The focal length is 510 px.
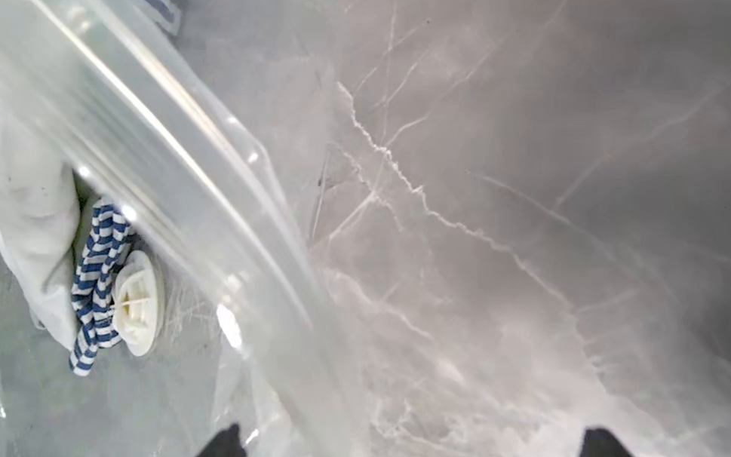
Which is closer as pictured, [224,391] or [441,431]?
[441,431]

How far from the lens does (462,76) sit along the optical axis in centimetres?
14.7

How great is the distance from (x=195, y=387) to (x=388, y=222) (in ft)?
0.498

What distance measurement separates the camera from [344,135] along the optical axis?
0.601 ft

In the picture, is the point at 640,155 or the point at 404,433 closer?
the point at 640,155

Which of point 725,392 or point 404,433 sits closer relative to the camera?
point 725,392

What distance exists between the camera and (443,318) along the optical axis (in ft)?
0.514

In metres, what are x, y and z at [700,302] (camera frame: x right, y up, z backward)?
(0.073, -0.015, -0.109)

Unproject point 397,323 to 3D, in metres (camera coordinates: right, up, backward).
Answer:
(0.011, -0.028, -0.170)

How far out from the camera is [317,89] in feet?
0.632

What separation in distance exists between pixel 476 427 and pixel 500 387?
0.58 inches

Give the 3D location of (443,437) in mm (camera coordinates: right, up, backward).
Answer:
(24, -58, -159)

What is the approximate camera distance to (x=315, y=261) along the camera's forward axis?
0.649 ft

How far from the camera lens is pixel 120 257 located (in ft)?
0.889

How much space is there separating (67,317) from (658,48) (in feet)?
0.972

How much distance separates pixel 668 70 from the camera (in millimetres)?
110

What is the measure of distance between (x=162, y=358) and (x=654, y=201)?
259mm

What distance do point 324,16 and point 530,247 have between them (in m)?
0.113

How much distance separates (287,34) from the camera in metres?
0.204

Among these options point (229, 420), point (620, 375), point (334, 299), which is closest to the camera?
point (620, 375)

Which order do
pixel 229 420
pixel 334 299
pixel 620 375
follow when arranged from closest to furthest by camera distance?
pixel 620 375 < pixel 334 299 < pixel 229 420

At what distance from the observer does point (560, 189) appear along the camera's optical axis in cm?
12.9

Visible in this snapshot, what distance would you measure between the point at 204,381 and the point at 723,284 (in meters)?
0.223
